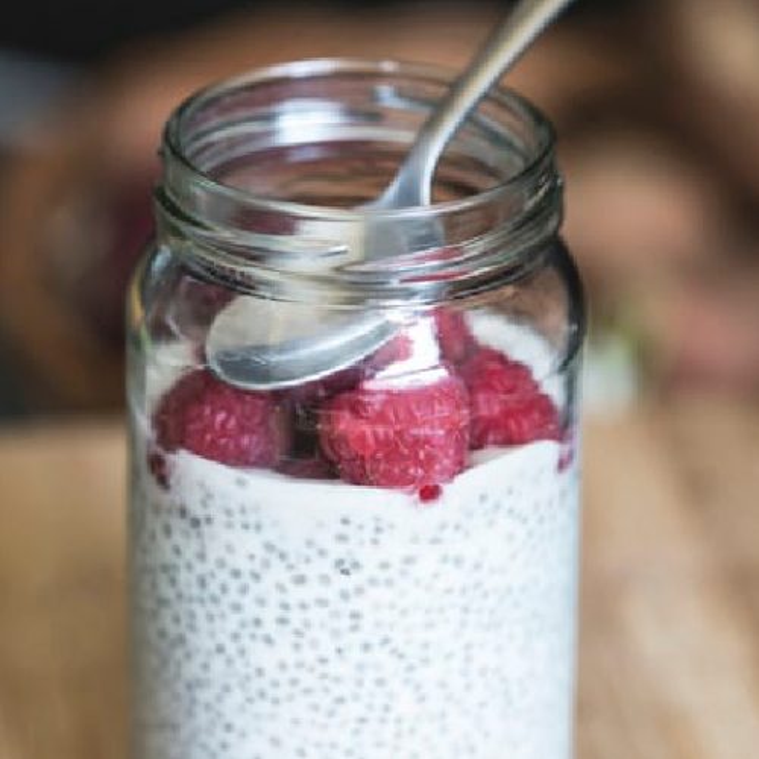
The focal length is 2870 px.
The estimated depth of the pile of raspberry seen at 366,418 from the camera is 0.40 m.
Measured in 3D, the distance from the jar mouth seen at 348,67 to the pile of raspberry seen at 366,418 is 0.07 m.
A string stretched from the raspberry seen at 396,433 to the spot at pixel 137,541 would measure 0.05 m.
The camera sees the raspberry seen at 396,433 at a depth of 0.40 m.
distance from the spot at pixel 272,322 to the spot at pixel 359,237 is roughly 0.02 m
